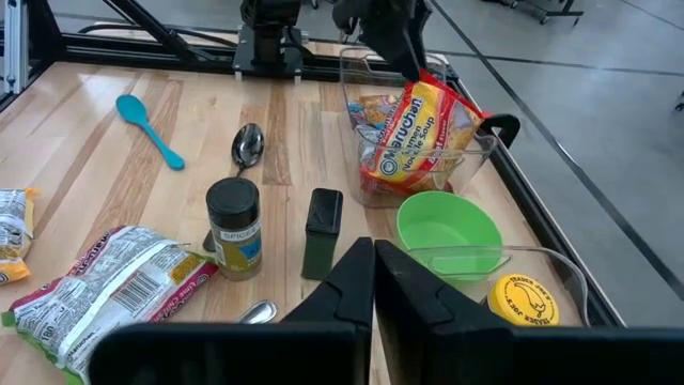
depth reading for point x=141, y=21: 561 mm
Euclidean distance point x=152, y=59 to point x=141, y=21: 65 mm
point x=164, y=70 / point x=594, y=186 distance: 2318 mm
